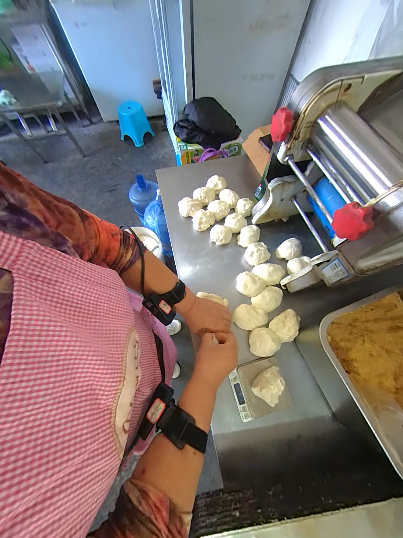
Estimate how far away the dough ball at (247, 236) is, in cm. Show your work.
Edge pixels: (246, 226), (246, 247)
Physical span ≈ 7.0 cm
Apparent span = 247 - 226 = 21 px
Focal length ≈ 170 px
Depth = focal length × physical span / apparent span = 170 × 7.0 / 21 = 56.7 cm
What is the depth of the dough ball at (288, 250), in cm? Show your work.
Edge pixels: (276, 249), (302, 249)
Physical span ≈ 8.0 cm
Apparent span = 302 - 276 = 26 px
Depth = focal length × physical span / apparent span = 170 × 8.0 / 26 = 52.3 cm
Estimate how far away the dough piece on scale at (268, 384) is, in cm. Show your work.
Edge pixels: (277, 366), (256, 396)
Physical span ≈ 8.0 cm
Apparent span = √((277 - 256)² + (396 - 366)²) = 37 px
Depth = focal length × physical span / apparent span = 170 × 8.0 / 37 = 36.8 cm
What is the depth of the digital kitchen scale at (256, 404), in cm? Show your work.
Edge pixels: (249, 362), (268, 414)
Physical span ≈ 12.8 cm
Apparent span = √((268 - 249)² + (414 - 362)²) = 55 px
Depth = focal length × physical span / apparent span = 170 × 12.8 / 55 = 39.6 cm
